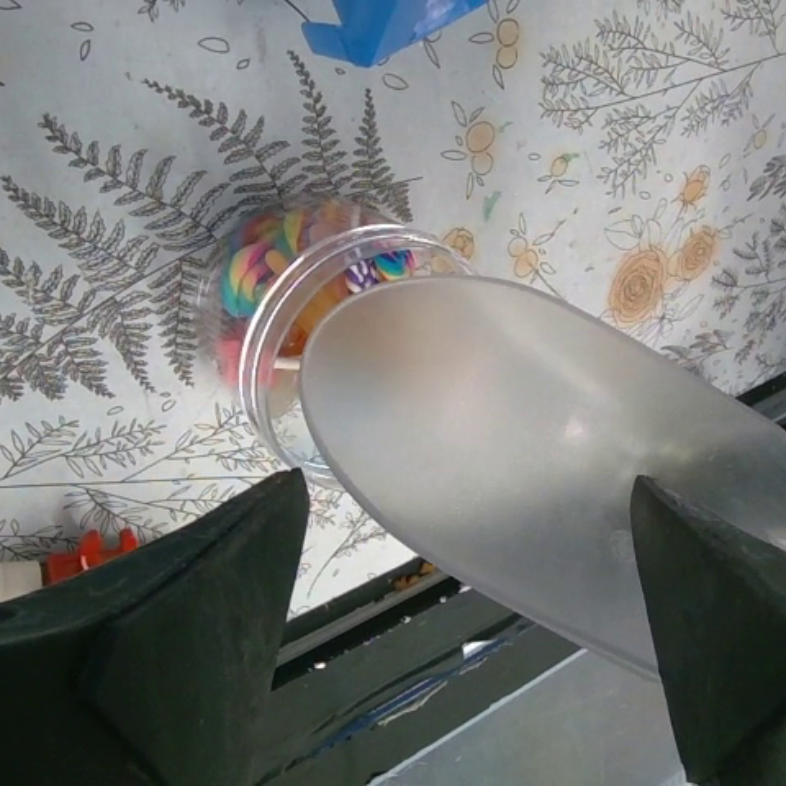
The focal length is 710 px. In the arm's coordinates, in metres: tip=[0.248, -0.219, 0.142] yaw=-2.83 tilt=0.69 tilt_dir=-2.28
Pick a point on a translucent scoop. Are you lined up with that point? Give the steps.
Translucent scoop: at (493, 410)
Going straight down, the gripper lands at: (464, 489)
Gap right in the image ≈ 0.007 m
Gap up in the image ≈ 0.018 m
Image right, in the arm's axes = (cos(yaw), sin(yaw)) = (cos(-2.83), sin(-2.83)) = (-0.952, -0.307)
Image up, in the arm's axes = (-sin(yaw), cos(yaw)) = (0.307, -0.952)
Move = gap right × image right + gap up × image up = 0.007 × (-0.952, -0.307) + 0.018 × (0.307, -0.952) = (-0.001, -0.019) m
Goal = tip + move = (0.248, -0.219) + (-0.001, -0.019) = (0.247, -0.238) m
Length of the move = √((-0.001)² + (-0.019)²) = 0.019 m
Lined up (within 0.02 m)? 0.019 < 0.02, so yes
